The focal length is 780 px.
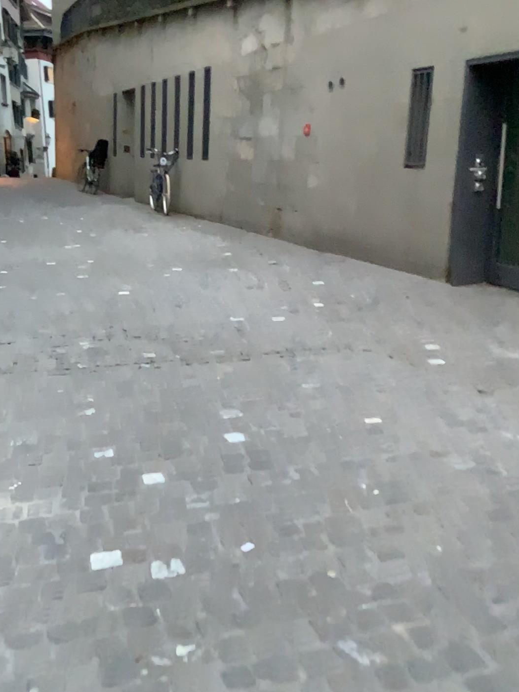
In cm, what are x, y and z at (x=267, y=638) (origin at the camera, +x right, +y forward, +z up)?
(2, 211, -78)

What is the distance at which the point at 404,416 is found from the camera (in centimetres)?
378

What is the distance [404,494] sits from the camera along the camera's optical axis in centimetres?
296

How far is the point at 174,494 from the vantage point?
2987mm

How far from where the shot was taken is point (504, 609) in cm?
222

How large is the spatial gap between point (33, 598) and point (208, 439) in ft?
4.36

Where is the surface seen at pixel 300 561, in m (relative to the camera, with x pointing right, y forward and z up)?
(0.13, 2.50, -0.68)

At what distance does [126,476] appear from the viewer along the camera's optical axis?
10.3 feet

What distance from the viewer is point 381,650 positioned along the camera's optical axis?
2051 mm

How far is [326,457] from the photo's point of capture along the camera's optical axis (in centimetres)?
331

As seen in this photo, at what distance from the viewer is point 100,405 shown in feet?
13.0

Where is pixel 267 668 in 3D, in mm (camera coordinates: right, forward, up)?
(19, 1987, -809)

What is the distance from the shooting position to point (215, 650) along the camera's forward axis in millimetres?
2063
